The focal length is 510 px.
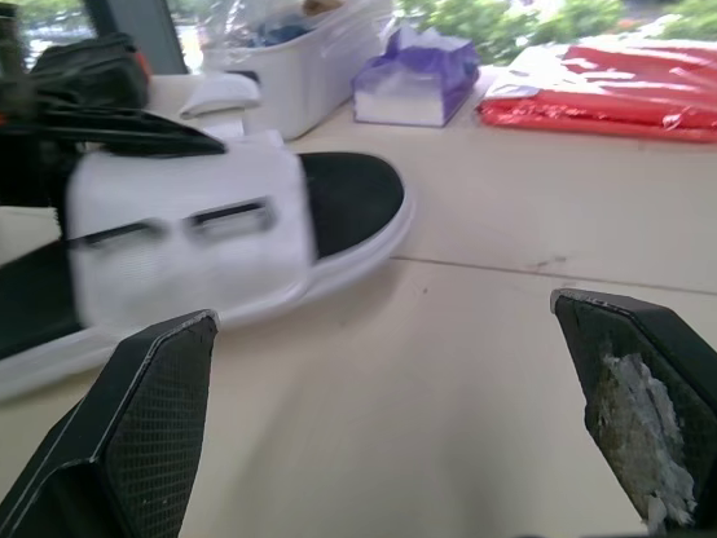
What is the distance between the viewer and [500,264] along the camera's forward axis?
0.274 metres

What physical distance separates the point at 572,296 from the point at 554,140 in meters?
0.341

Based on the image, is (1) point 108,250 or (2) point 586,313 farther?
(1) point 108,250

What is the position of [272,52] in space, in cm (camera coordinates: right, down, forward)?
(-7.0, -17.7, 41.3)

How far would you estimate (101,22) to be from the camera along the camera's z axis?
0.788 metres

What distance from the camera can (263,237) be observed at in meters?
0.216

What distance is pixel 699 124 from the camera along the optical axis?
14.12 inches

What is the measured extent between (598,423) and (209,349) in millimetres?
73

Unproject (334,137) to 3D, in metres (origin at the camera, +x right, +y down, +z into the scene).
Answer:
(-0.021, -0.116, 0.449)

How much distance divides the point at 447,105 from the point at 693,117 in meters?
0.181

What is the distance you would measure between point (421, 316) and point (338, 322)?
0.041m

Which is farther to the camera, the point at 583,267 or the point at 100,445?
the point at 583,267

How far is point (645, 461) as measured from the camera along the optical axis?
0.233 feet

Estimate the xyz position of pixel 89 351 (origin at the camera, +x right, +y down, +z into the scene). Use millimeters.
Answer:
(-112, 34, 207)

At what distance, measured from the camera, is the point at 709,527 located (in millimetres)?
60

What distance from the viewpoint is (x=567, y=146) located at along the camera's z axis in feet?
1.271

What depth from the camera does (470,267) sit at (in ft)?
0.901

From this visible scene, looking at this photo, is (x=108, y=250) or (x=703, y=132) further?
(x=703, y=132)

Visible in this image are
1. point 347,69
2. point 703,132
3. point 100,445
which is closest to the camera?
point 100,445

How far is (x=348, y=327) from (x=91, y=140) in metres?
0.142

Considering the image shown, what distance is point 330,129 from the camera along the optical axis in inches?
18.31

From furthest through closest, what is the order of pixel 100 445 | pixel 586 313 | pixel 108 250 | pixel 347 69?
pixel 347 69 → pixel 108 250 → pixel 586 313 → pixel 100 445
